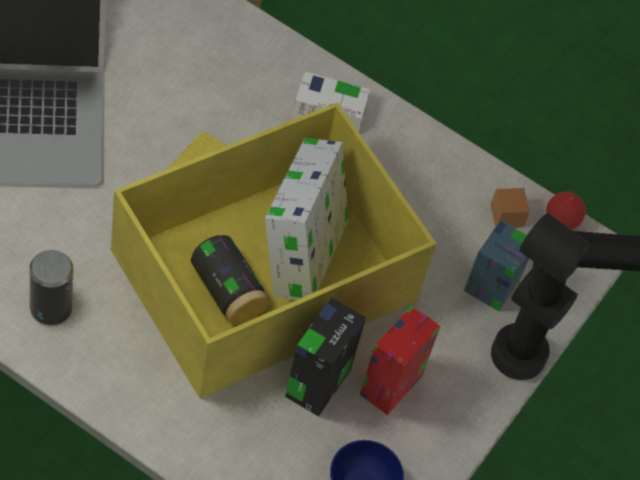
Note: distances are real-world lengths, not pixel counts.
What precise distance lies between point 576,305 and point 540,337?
0.617 ft

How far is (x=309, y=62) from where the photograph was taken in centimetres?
315.0

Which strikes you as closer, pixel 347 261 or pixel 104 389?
pixel 104 389

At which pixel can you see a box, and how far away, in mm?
(329,94), 3051 mm

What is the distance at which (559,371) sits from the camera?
12.520 feet

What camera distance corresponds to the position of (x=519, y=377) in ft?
9.327

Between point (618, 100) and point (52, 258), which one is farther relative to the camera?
point (618, 100)

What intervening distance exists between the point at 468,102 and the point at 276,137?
4.549ft

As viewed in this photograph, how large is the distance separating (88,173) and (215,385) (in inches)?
17.39

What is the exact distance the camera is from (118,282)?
9.376 feet

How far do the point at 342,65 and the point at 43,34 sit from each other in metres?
0.522

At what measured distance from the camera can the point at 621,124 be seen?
420.4 centimetres

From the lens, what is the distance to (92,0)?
299.3cm

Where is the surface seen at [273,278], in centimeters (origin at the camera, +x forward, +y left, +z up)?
(279.0, 7.2, -6.0)

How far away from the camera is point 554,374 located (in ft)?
12.502

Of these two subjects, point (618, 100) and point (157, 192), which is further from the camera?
point (618, 100)

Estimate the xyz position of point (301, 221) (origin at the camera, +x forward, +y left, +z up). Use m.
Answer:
(2.703, 0.028, 0.028)

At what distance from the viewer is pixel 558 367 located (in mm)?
3821
